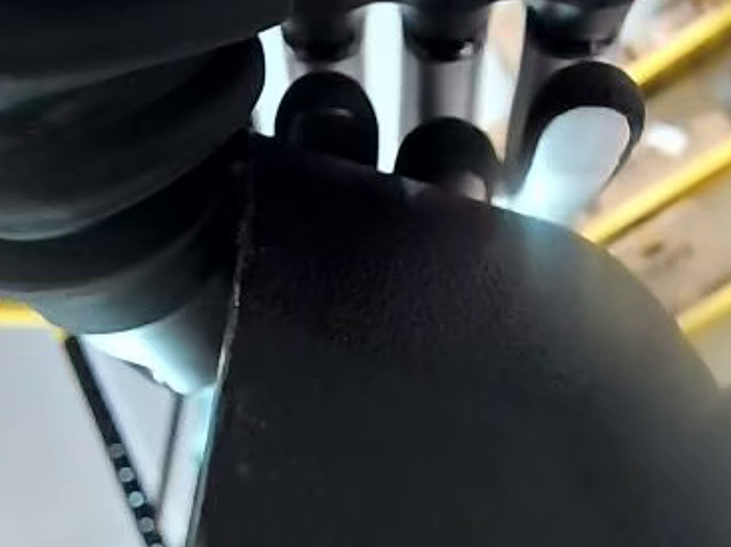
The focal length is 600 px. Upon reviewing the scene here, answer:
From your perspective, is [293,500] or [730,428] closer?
[293,500]

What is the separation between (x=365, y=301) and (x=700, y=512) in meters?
0.035

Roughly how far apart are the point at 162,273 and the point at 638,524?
0.173 feet

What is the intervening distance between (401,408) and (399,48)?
0.250ft

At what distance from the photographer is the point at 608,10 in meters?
0.095

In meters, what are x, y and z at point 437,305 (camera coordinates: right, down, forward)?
(0.007, 0.003, 0.063)

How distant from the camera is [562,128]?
0.101 m

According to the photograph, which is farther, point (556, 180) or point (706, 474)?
point (556, 180)

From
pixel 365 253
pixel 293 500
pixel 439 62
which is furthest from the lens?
pixel 439 62

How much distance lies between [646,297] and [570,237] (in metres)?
0.012

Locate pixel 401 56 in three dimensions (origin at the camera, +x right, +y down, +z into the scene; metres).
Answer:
(0.007, -0.040, 0.109)

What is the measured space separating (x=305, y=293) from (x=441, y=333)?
0.046 feet

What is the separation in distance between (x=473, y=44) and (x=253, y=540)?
0.289 feet

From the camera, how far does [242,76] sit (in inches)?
2.52

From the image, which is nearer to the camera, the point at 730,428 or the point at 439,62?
the point at 730,428

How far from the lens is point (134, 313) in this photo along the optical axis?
0.072m

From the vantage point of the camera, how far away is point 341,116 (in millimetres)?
104

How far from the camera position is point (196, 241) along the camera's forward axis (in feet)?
0.227

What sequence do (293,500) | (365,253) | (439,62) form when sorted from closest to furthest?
(293,500) → (365,253) → (439,62)

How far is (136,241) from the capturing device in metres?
0.064

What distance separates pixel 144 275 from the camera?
67mm

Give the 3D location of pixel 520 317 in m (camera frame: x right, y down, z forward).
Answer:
(0.016, 0.005, 0.065)

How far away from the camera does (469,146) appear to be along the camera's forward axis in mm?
111
